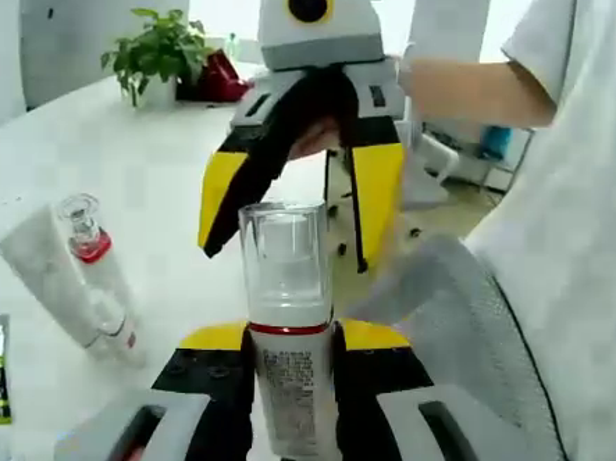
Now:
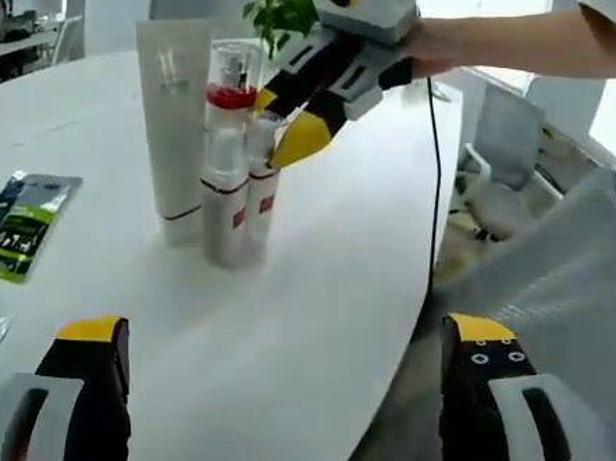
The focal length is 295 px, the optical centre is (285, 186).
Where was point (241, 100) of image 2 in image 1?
[97, 251]
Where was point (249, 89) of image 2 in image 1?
[98, 231]
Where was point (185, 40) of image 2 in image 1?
[36, 234]
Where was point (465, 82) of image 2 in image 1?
hidden
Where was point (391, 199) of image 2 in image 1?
hidden
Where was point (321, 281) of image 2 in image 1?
hidden
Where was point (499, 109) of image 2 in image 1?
hidden
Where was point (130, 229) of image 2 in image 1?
[62, 355]
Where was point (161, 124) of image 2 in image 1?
[49, 298]
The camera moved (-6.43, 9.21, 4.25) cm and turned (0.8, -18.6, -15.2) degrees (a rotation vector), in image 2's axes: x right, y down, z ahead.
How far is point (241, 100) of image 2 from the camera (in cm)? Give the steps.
In image 1: (97, 251)
Lens distortion: too large to triangulate
Depth ≈ 22.2 cm
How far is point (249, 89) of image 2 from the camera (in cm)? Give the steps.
In image 1: (98, 231)
Lens distortion: too large to triangulate
Depth ≈ 23.1 cm
